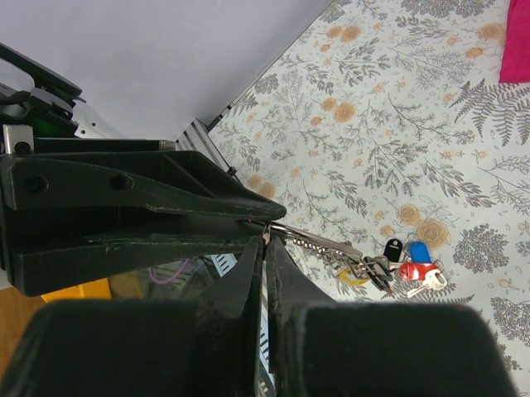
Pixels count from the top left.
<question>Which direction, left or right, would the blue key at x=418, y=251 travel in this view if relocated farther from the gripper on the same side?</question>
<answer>Right</answer>
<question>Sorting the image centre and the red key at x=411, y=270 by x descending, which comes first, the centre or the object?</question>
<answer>The object</answer>
